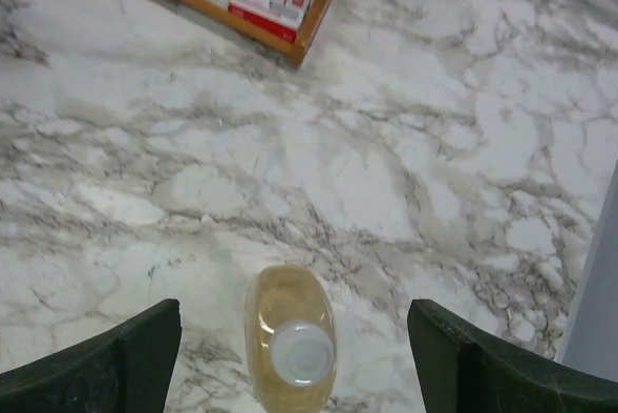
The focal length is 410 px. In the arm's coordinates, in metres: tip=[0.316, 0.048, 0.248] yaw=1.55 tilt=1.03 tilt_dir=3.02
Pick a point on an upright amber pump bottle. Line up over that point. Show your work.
Upright amber pump bottle: pixel (291, 357)
Going straight down, the gripper lands at: (275, 307)
Gap right in the image ≈ 0.004 m
Gap up in the image ≈ -0.023 m
Image right, in the arm's axes = (cos(yaw), sin(yaw)) = (cos(1.55), sin(1.55)) = (0.021, 1.000)
Image up, in the arm's axes = (-sin(yaw), cos(yaw)) = (-1.000, 0.021)
Move = gap right × image right + gap up × image up = 0.004 × (0.021, 1.000) + (-0.023) × (-1.000, 0.021) = (0.023, 0.004) m
New position = tip + move = (0.316, 0.048) + (0.023, 0.004) = (0.339, 0.052) m
Length of the move = √(0.023² + 0.004²) = 0.023 m
Already lined up (within 0.02 m)? 0.023 ≥ 0.02, so no
